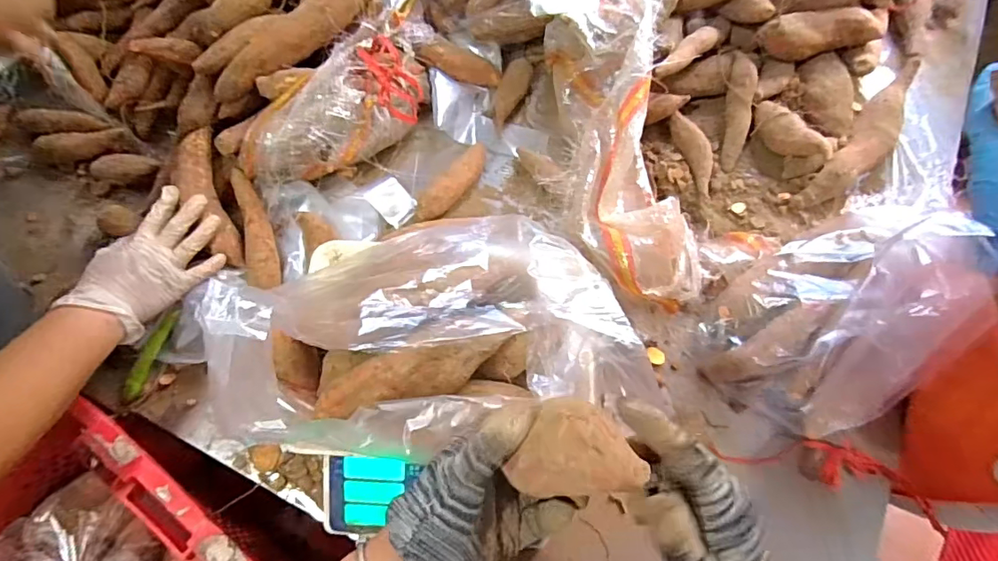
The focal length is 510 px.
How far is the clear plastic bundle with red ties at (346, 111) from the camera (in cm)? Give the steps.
Edges: (255, 175), (403, 28)
Physical size ≈ 25.9 cm
Size in the image = √((403 - 255)² + (175 - 28)²) = 209 px
Depth = focal length × physical size / size in the image = 510 × 25.9 / 209 = 63.2 cm
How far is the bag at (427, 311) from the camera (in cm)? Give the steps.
Edges: (205, 397), (618, 301)
Physical size ≈ 34.2 cm
Size in the image = √((618 - 205)² + (397 - 301)²) = 424 px
Depth = focal length × physical size / size in the image = 510 × 34.2 / 424 = 41.1 cm
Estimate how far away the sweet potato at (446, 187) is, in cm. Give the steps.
Edges: (415, 218), (485, 151)
Physical size ≈ 12.6 cm
Size in the image = √((485 - 415)² + (218 - 151)²) = 97 px
Depth = focal length × physical size / size in the image = 510 × 12.6 / 97 = 66.2 cm
